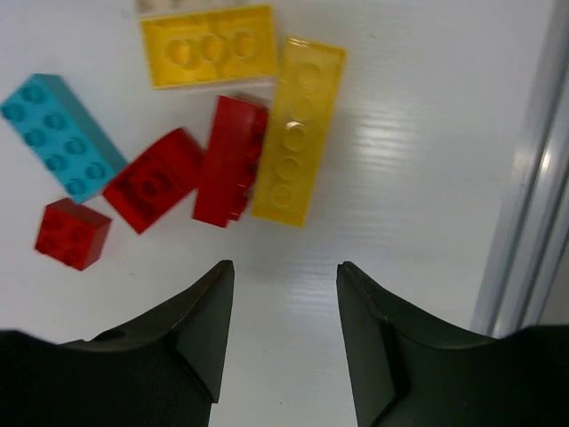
(1) Which is farther out, the red brick located at 229,160 or pixel 216,237? Reply in plain English.
Solution: Pixel 216,237 lies farther out.
(2) Identify the one closer to the camera: the long yellow brick located at 298,129 or pixel 235,297. Reply in plain English.
Solution: I'd say the long yellow brick located at 298,129.
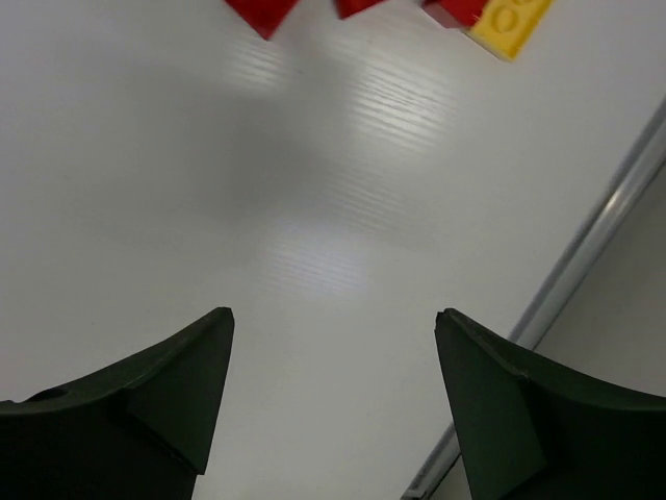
(3) Which is farther out, the yellow brick located at 510,24 or pixel 390,440? Reply in plain English.
Solution: Pixel 390,440 lies farther out.
(4) Identify the one closer to the camera: pixel 236,145 or pixel 617,238. Reply in plain English.
Solution: I'd say pixel 236,145.
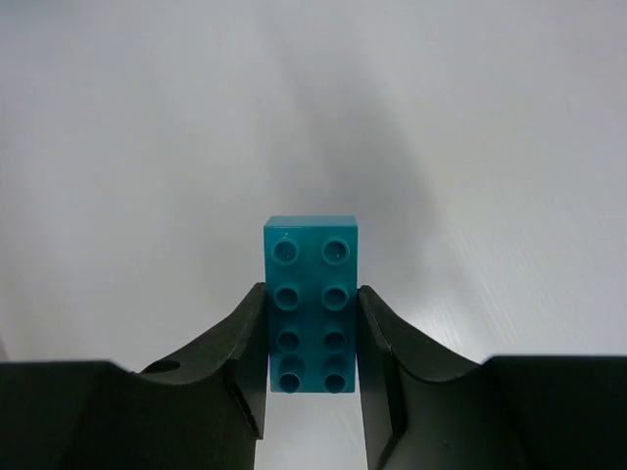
(5) Which is farther out, the eight-stud blue-green brick located at 311,259 or the tabletop located at 313,108? Reply in plain English.
Solution: The tabletop lies farther out.
(6) Identify the one closer to the camera: pixel 199,448 or pixel 215,258. Reply in plain English.
Solution: I'd say pixel 199,448.
